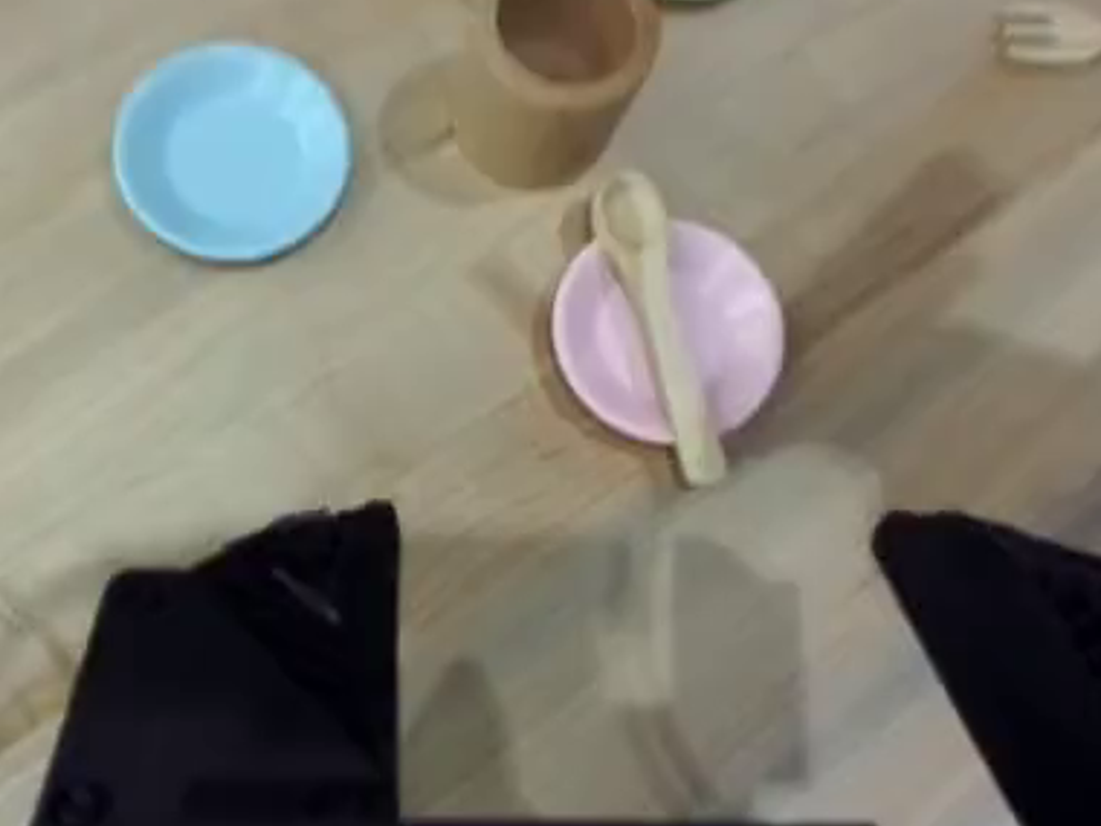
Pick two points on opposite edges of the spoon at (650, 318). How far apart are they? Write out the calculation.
Actual span ≈ 10.8 cm
Endpoints: (616, 175), (691, 485)
Span in pixels = √((691 − 616)² + (485 − 175)²) = 319 px
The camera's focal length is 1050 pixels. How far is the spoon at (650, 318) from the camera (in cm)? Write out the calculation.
Depth = focal length × actual span / span in pixels = 1050 × 10.8 / 319 = 35.5 cm
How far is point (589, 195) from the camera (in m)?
0.374
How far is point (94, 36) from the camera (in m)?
0.372
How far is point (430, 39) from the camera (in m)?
0.382
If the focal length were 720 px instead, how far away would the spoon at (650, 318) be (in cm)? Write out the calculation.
Depth = focal length × actual span / span in pixels = 720 × 10.8 / 319 = 24.4 cm
